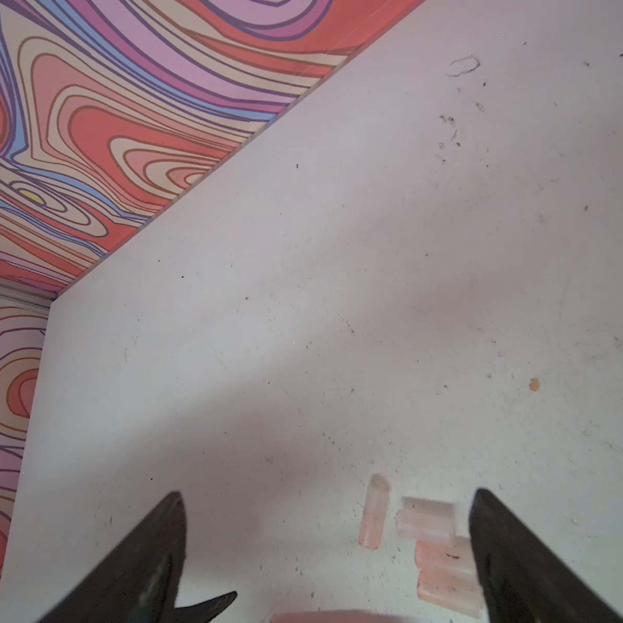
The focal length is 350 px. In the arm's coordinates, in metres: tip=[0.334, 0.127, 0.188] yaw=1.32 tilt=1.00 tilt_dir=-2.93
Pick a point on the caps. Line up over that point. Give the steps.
Caps: pixel (426, 517)
Spot straight below the gripper: (467, 479)
Gap right in the picture ≈ -0.028 m
Gap up in the picture ≈ -0.022 m
Picture right, in the arm's axes = (cos(yaw), sin(yaw)) = (cos(1.32), sin(1.32)) = (0.248, 0.969)
Picture up, in the arm's axes = (-sin(yaw), cos(yaw)) = (-0.969, 0.248)
Move = gap right × picture right + gap up × picture up = -0.028 × (0.248, 0.969) + (-0.022) × (-0.969, 0.248) = (0.014, -0.033) m
Target = tip + move = (0.334, 0.127) + (0.014, -0.033) = (0.348, 0.094) m
Length of the move = √(0.014² + (-0.033)²) = 0.036 m
Already lined up (within 0.02 m)? 0.036 ≥ 0.02, so no
